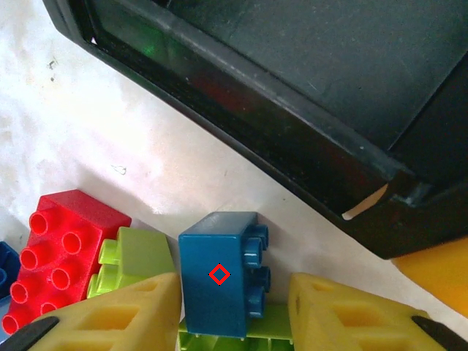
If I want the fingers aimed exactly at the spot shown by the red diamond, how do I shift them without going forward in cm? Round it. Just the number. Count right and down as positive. 0, -1
